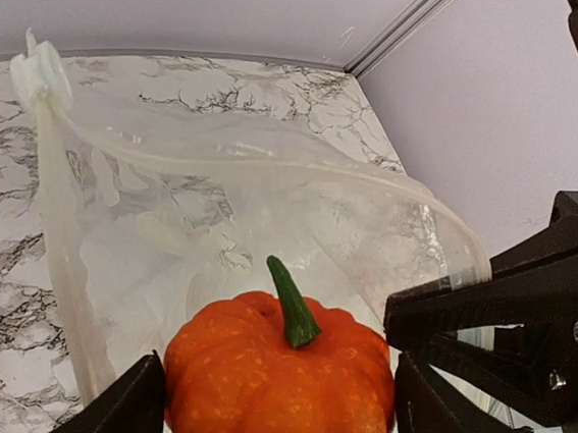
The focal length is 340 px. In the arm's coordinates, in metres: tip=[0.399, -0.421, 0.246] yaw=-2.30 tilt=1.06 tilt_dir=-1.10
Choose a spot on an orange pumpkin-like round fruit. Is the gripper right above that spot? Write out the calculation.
Orange pumpkin-like round fruit: pixel (279, 366)
Where the gripper would land: (278, 374)
Error right in the image ≈ -0.010 m
Error up in the image ≈ 0.002 m
Image right, in the arm's axes = (cos(yaw), sin(yaw)) = (cos(-2.30), sin(-2.30)) = (-0.666, -0.746)
Image up, in the arm's axes = (-sin(yaw), cos(yaw)) = (0.746, -0.666)
Move = error right · image right + error up · image up = -0.010 · (-0.666, -0.746) + 0.002 · (0.746, -0.666) = (0.008, 0.006) m
Goal = tip + move = (0.399, -0.421) + (0.008, 0.006) = (0.407, -0.415) m
Distance to move = √(0.008² + 0.006²) = 0.010 m
Lined up (within 0.02 m)? 0.010 < 0.02, so yes
